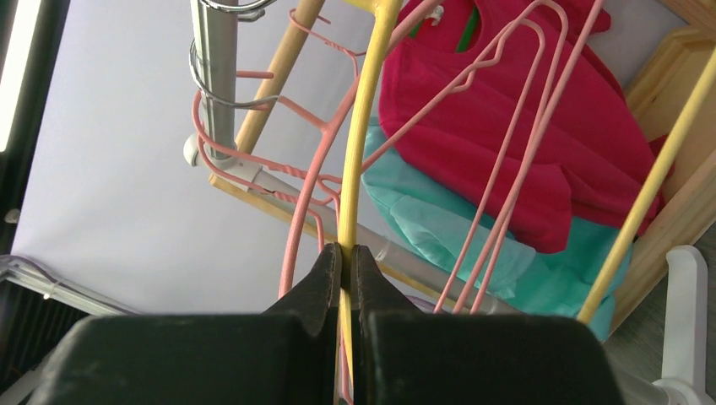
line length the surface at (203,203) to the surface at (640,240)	71.0 cm
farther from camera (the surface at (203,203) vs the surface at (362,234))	the surface at (203,203)
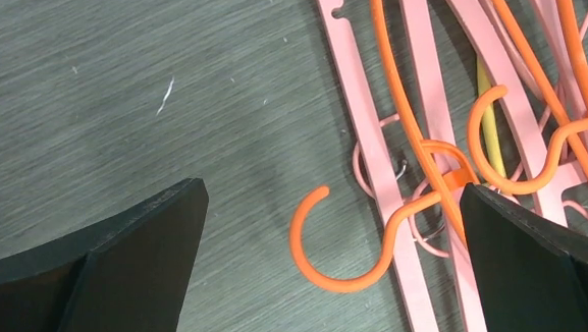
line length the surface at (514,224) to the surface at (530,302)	1.8 cm
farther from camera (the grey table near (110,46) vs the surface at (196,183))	the grey table near (110,46)
